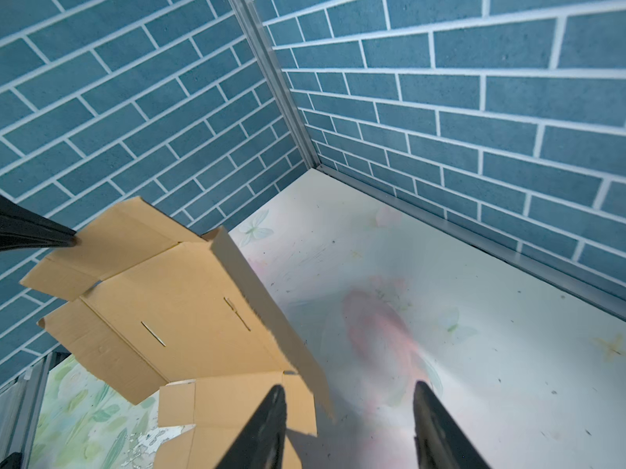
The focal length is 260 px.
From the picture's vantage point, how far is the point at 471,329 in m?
0.302

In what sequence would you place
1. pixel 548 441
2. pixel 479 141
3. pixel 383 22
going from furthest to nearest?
pixel 383 22
pixel 479 141
pixel 548 441

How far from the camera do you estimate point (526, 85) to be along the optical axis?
9.25 inches

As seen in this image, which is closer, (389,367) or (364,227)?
(389,367)

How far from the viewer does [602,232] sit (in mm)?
246

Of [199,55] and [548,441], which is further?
[199,55]

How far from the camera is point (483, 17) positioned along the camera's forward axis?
0.774ft

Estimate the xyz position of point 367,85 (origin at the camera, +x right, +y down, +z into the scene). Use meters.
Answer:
(0.089, -0.221, 0.422)

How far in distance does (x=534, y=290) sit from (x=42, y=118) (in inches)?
31.11

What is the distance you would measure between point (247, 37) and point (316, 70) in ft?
0.641

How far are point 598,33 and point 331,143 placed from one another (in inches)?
19.87

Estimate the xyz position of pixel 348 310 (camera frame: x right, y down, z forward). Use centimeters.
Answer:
(5.6, 10.9, 39.6)

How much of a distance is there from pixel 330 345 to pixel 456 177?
0.971ft

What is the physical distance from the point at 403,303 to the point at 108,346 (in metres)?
0.362

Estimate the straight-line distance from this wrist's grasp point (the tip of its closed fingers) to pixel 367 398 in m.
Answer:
0.255

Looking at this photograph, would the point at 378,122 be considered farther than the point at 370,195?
No

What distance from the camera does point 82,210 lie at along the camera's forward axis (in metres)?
0.579

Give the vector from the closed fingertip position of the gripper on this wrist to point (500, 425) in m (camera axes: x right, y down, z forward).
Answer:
(0.175, 0.123, 0.142)

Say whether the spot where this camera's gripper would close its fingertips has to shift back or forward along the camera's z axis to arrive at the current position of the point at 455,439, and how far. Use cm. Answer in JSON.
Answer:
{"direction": "back", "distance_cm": 3.0}

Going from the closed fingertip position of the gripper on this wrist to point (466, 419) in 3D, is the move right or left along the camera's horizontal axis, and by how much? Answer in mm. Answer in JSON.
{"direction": "right", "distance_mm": 148}

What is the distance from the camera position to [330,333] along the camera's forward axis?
381 millimetres

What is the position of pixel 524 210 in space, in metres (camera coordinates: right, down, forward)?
(0.272, -0.029, 0.311)

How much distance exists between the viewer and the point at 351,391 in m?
0.317

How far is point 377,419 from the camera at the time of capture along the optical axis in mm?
285

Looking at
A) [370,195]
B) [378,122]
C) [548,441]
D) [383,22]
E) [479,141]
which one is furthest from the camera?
[370,195]

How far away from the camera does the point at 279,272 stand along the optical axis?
513 millimetres

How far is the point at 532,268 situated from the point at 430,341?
170 millimetres
